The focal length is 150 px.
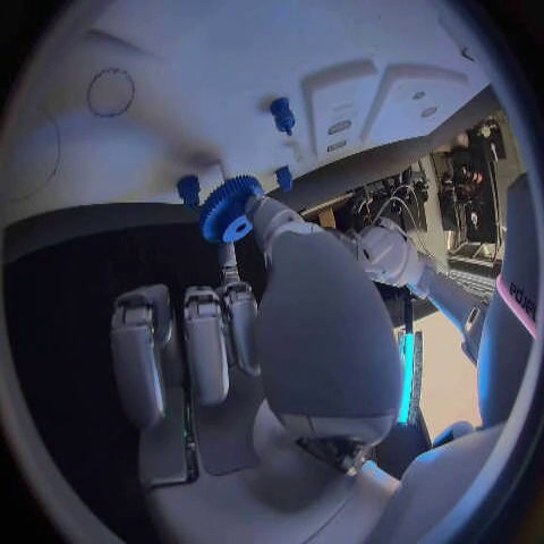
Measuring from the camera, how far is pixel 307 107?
0.297 feet

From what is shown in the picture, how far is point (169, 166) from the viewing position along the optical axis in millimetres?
100

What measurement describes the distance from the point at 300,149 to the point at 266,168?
0.048 m

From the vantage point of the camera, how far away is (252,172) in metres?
0.178

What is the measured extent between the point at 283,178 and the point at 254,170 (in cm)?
4.1

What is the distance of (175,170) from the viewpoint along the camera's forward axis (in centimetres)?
10.9

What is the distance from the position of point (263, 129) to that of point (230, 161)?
4.5 centimetres

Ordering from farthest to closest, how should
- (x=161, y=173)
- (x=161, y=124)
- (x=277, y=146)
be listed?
(x=277, y=146), (x=161, y=173), (x=161, y=124)

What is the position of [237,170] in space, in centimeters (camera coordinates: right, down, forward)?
(-3.5, -9.3, 15.9)

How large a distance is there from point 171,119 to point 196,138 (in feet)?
0.088

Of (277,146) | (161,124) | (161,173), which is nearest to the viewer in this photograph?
(161,124)

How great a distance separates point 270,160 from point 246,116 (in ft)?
0.258

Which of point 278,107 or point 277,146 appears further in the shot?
point 277,146

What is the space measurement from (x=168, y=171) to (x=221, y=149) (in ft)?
0.162

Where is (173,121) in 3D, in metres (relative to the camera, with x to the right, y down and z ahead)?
(-0.057, -0.073, 0.065)

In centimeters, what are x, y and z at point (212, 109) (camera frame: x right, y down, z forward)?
(-3.4, -8.1, 7.1)

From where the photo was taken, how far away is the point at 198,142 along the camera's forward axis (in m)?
0.093

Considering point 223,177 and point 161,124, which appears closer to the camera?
point 161,124

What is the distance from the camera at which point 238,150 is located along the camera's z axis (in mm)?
124

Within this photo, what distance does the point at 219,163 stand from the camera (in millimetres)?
132

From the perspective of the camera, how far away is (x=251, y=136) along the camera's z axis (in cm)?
11.2

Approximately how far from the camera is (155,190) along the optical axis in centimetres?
11.9
